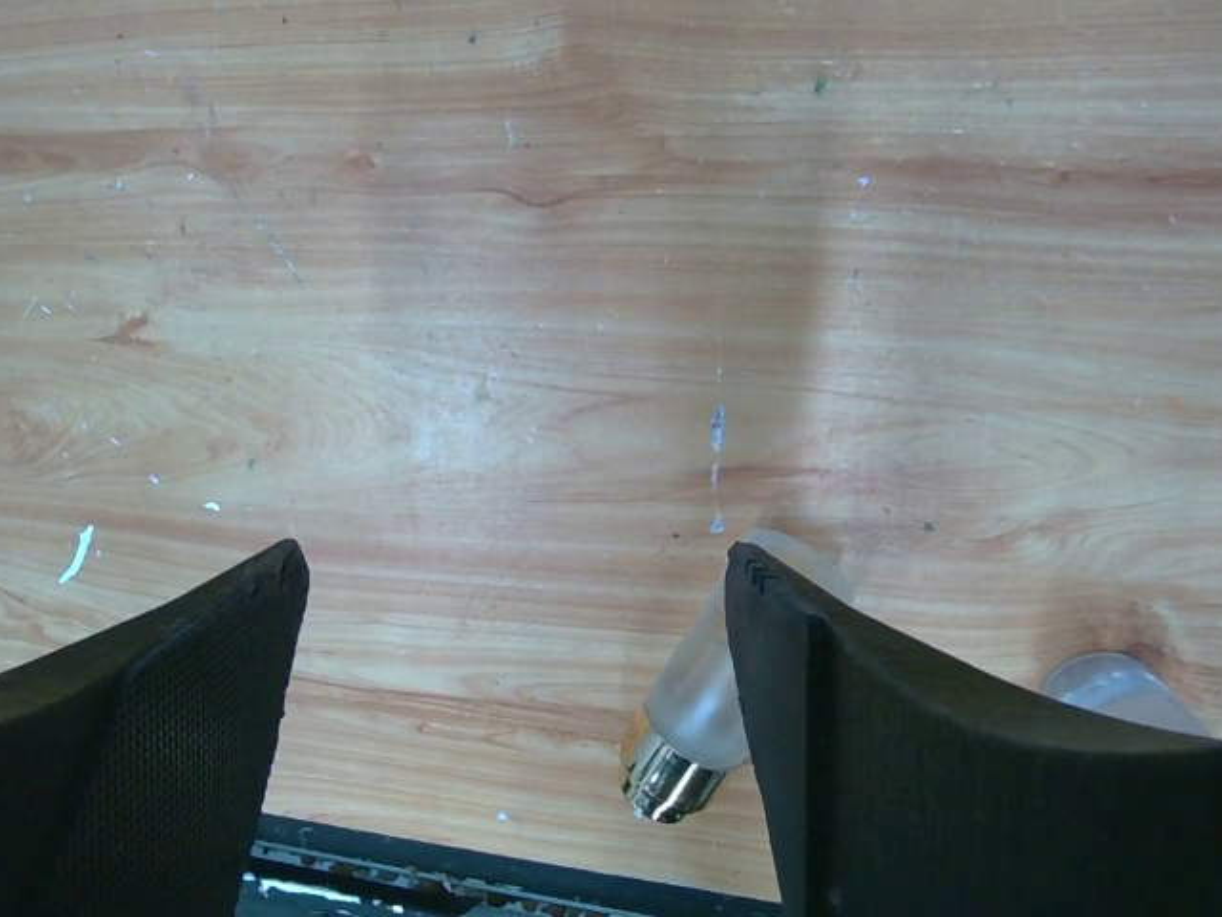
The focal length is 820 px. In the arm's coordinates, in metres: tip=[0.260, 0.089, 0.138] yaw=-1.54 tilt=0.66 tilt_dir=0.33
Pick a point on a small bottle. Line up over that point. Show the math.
Small bottle: at (1112, 688)
Where the gripper would land: (620, 425)
Offset right in the picture ≈ 0.150 m
Offset up in the picture ≈ -0.071 m
Picture right, in the arm's axes = (cos(yaw), sin(yaw)) = (cos(-1.54), sin(-1.54)) = (0.031, -1.000)
Picture up, in the arm's axes = (-sin(yaw), cos(yaw)) = (1.000, 0.031)
Move = offset right · picture right + offset up · picture up = 0.150 · (0.031, -1.000) + (-0.071) · (1.000, 0.031) = (-0.066, -0.152) m
Goal = tip + move = (0.260, 0.089) + (-0.066, -0.152) = (0.194, -0.063) m
Distance to move = √((-0.066)² + (-0.152)²) = 0.166 m
Already lined up (within 0.02 m)? 0.166 ≥ 0.02, so no
